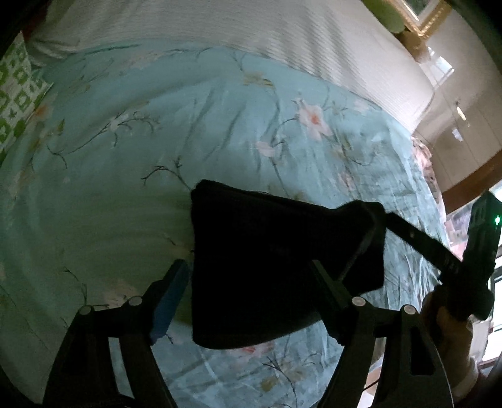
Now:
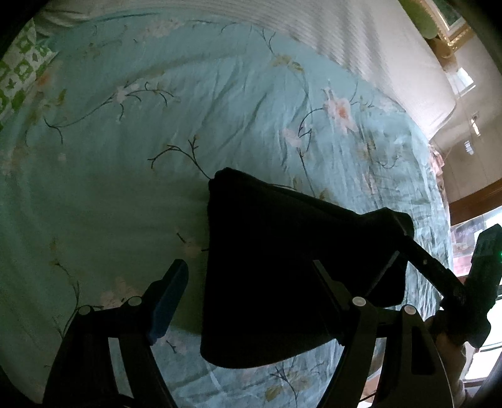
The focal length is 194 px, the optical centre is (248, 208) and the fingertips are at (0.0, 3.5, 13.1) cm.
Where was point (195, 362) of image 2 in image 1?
[191, 351]
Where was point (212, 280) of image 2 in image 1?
[199, 275]
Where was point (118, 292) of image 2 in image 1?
[120, 291]
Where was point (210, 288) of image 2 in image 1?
[198, 282]
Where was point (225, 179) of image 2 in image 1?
[204, 189]
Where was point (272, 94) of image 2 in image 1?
[245, 112]
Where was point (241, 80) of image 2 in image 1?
[216, 102]
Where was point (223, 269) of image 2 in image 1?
[208, 265]
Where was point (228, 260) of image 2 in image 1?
[212, 257]
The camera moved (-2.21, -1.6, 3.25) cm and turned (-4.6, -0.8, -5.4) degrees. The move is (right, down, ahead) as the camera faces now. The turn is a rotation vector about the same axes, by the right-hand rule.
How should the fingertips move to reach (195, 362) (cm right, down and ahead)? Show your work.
Match in image 1: (191, 351)
Lens distortion: too large to triangulate
Estimated depth ≈ 14.8 cm
Right of the camera ≈ -5.4 cm
Down from the camera ≈ 15.8 cm
From the fingertips = (right, down, depth) − fingertips = (-5.4, 15.8, 14.8) − (0.0, 3.5, 13.1) = (-5.4, 12.3, 1.7) cm
Between the fingers? no
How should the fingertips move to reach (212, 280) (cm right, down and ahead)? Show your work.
Match in image 1: (199, 275)
Lens distortion: small
With the camera's turn undone = (199, 275) rotated by (4.6, 0.8, 5.4) degrees = (198, 253)
Parallax in y = 253 − 280 = -27 px
Pixels from centre = 253 − 208 = 45 px
Depth = (focal length × move down − pixels from centre × move ahead) ÷ parallax = (194 × (-1.6) − 45 × 3.25) ÷ (-27) = (-310.4 − 146.25) ÷ (-27) = -456.65 ÷ (-27) = 16.9 cm
Right of the camera ≈ -3.4 cm
Down from the camera ≈ 6.6 cm
From the fingertips = (right, down, depth) − fingertips = (-3.4, 6.6, 16.9) − (0.0, 3.5, 13.1) = (-3.4, 3.1, 3.8) cm
Between the fingers? no
